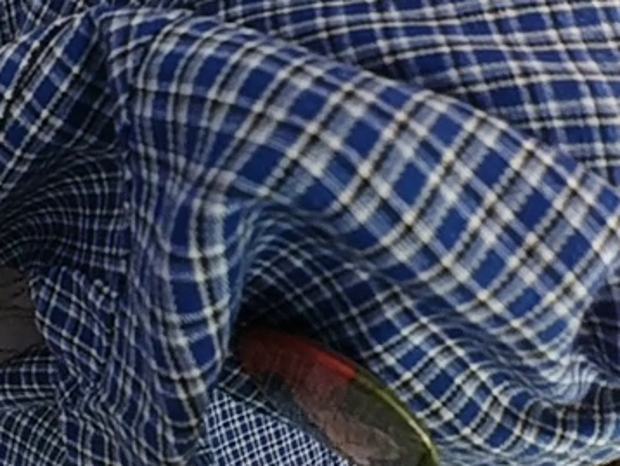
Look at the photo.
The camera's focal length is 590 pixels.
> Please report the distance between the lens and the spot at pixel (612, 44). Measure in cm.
7.7 centimeters
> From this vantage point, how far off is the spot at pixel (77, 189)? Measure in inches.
4.7 inches
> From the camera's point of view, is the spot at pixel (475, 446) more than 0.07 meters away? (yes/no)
yes
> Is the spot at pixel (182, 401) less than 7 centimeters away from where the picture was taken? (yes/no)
no
